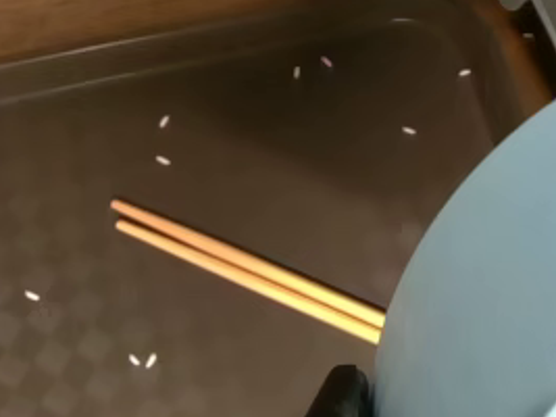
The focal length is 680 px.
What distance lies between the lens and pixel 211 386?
0.31 metres

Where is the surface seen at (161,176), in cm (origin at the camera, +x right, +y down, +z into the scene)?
(-5.3, -1.6, 33.2)

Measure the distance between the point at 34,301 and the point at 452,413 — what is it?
28.2 centimetres

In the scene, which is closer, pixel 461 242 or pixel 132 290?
pixel 461 242

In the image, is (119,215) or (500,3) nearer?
(119,215)

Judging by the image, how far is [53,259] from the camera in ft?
1.07

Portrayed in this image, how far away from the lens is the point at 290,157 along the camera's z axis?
0.33 metres

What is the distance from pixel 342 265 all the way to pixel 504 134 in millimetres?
108

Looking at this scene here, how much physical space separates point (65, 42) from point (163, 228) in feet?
0.35

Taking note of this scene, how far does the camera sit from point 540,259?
2.59 inches

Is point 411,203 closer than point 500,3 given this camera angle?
Yes

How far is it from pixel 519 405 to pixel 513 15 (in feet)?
1.09

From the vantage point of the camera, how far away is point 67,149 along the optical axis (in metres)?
0.33

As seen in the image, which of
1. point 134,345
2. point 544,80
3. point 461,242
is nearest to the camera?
point 461,242

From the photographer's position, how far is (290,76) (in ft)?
1.12

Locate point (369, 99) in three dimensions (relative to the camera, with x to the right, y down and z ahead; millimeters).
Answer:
(47, -56, 339)

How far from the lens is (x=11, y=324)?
0.32 meters

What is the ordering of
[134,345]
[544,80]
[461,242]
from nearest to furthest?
[461,242] → [134,345] → [544,80]

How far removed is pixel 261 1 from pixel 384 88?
79mm

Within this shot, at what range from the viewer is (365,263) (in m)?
0.32

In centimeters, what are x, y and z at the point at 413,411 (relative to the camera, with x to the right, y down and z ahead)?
(1.5, 2.3, 7.5)

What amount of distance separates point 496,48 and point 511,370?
0.31m

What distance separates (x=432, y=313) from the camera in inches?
3.19
